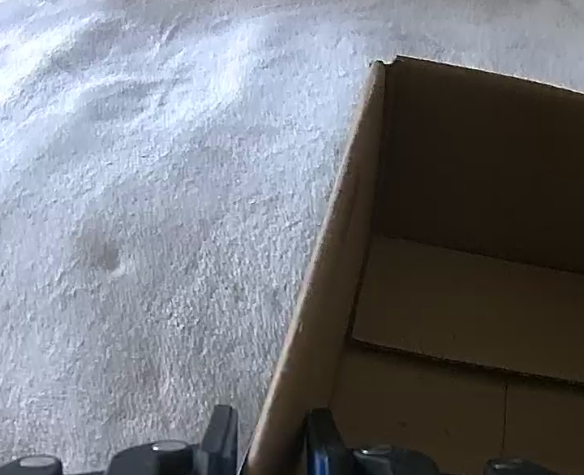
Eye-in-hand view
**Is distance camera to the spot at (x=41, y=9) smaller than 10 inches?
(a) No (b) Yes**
a

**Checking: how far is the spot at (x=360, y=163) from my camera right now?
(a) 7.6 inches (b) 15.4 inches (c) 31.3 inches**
a

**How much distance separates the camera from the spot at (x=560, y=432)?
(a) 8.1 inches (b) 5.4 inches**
a

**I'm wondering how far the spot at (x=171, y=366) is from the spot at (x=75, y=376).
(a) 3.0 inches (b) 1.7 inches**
b

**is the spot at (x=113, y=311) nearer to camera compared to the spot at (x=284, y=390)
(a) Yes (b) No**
b

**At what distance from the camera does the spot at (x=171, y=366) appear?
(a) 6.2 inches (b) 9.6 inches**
b

